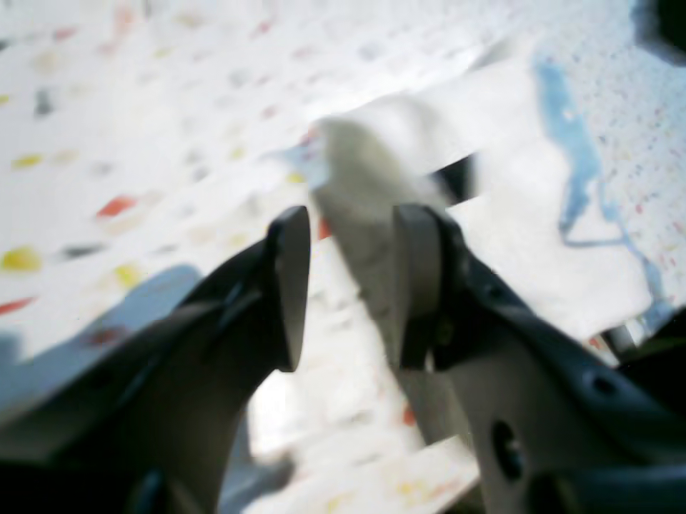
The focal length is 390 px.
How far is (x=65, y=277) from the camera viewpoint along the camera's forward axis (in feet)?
0.510

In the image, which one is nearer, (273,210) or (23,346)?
(23,346)

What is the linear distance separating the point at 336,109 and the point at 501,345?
0.197 meters

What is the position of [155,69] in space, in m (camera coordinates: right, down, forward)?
(-0.093, -0.093, 0.197)

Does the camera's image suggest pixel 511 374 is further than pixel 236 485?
No

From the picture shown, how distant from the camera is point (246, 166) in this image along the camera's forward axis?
202 millimetres

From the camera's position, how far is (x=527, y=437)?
6.6 cm

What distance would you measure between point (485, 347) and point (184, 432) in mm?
59

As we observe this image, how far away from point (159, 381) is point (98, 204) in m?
0.136

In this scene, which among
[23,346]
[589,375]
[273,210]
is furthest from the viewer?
[273,210]

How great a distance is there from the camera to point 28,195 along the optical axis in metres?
0.160

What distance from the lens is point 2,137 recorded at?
0.532 feet

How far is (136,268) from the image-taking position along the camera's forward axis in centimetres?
16.7

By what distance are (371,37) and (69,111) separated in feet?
0.620

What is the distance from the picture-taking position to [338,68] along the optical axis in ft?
0.809

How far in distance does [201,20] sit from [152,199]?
11.1 centimetres

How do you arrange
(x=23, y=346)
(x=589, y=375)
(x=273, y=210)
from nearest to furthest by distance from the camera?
1. (x=589, y=375)
2. (x=23, y=346)
3. (x=273, y=210)

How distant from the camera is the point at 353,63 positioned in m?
0.254

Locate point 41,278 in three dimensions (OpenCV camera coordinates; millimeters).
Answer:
(-115, 8, 152)

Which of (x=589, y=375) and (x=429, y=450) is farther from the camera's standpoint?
(x=429, y=450)

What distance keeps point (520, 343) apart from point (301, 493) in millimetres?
136

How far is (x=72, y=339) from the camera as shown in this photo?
150 millimetres

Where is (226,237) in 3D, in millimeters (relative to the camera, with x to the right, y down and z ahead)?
(-54, -9, 186)
